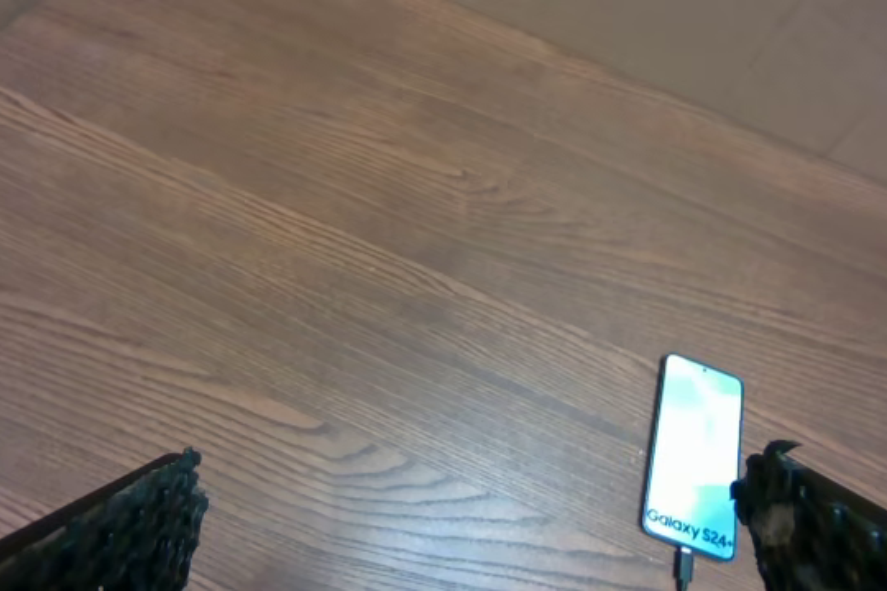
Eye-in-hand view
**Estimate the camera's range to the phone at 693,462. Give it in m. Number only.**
0.435

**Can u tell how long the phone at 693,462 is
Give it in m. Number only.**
0.154

